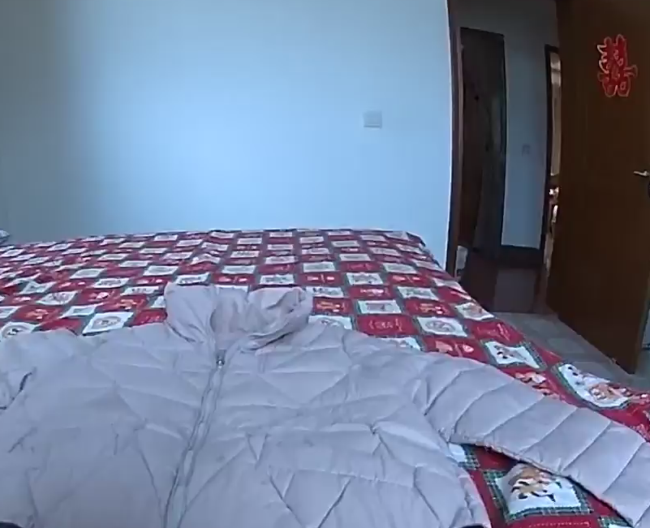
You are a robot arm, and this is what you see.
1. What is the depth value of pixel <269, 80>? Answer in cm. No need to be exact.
about 243 centimetres
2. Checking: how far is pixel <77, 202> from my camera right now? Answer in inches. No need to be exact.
about 96 inches
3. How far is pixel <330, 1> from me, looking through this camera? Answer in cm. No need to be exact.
about 237 centimetres
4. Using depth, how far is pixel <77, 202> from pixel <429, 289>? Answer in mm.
about 2099 millimetres
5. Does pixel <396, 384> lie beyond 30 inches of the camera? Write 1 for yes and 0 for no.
0
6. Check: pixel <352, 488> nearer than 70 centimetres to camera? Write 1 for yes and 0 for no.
1
